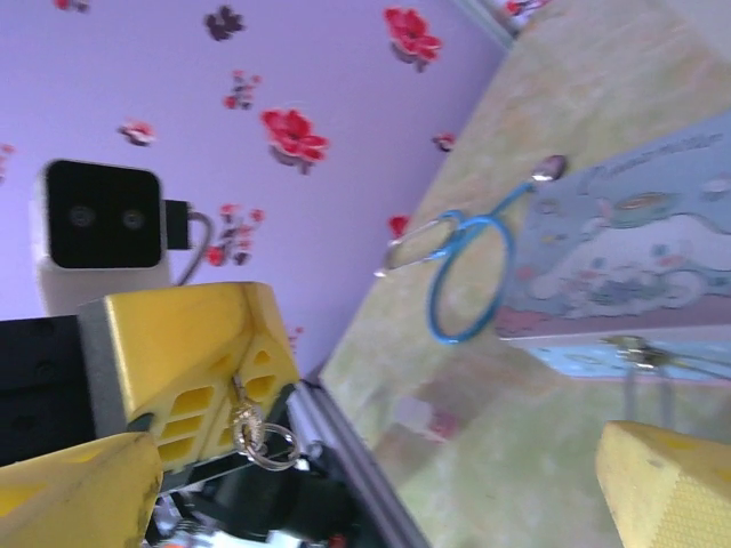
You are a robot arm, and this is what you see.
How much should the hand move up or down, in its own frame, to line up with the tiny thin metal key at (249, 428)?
Move the gripper 0.021 meters down.
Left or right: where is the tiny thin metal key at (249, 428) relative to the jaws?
I'd say left.
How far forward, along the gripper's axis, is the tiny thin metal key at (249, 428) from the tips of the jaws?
0.028 meters ahead.
